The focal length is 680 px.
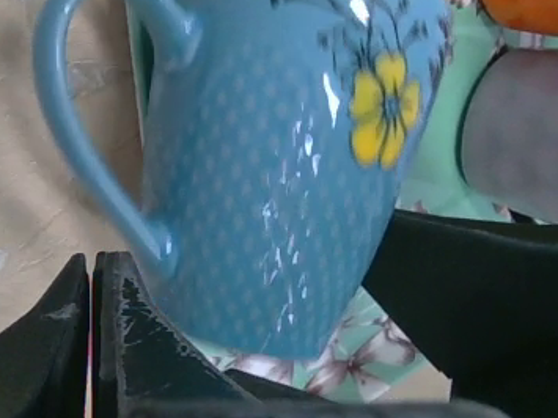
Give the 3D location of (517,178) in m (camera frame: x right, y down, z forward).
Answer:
(0.110, -0.016, 0.349)

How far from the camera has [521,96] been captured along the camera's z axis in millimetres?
343

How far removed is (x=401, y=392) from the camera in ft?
1.357

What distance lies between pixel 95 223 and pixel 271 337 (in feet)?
0.276

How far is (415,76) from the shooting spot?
0.588 feet

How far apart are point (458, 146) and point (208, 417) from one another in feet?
1.146

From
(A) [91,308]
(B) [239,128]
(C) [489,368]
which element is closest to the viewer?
(A) [91,308]

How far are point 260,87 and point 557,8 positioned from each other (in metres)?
0.202

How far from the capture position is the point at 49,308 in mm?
107

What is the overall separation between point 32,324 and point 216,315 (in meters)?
0.081

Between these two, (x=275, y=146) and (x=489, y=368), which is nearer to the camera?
(x=275, y=146)

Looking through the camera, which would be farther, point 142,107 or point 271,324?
point 142,107

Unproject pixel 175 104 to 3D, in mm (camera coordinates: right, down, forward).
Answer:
(-27, -27, 172)

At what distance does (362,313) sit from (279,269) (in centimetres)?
18.8

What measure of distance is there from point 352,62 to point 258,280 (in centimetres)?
5.9

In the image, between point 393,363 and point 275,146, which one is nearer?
point 275,146

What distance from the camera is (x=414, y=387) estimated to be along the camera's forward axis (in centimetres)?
42.1

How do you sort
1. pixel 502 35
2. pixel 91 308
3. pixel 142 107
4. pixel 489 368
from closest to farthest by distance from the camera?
1. pixel 91 308
2. pixel 142 107
3. pixel 489 368
4. pixel 502 35

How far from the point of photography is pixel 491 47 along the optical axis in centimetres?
36.2

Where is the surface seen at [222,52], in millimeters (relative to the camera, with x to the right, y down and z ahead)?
(-14, -39, 166)

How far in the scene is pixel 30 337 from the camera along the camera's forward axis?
3.72 inches

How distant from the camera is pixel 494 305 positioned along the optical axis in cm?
23.7

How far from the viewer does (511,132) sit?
0.344 meters
